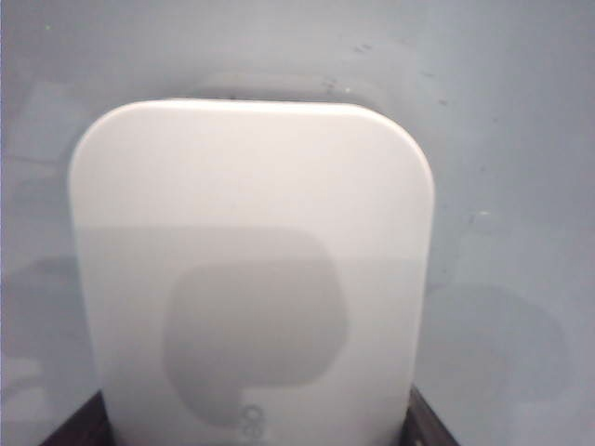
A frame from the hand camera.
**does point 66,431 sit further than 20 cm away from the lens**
No.

